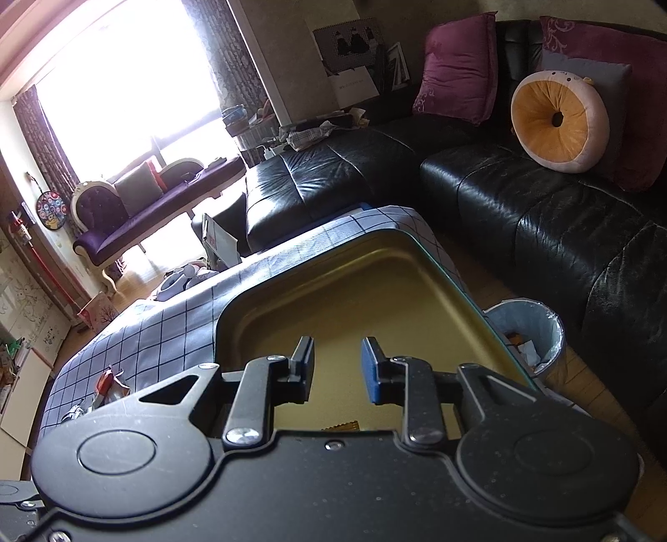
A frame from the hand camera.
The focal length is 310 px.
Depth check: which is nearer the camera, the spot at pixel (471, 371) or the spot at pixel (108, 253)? The spot at pixel (471, 371).
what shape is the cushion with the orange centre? it's round.
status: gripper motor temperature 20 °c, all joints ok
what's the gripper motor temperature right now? 20 °c
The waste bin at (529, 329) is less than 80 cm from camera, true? yes
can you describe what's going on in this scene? it's a living room seen from above a gripper, with its two black jaws open over a tray on a table with a checked cloth. there's a black sofa with cushions behind it, and an ornate upholstered seat sits by a bright window. a small bin stands on the wooden floor between the table and the sofa.
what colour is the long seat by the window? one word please purple
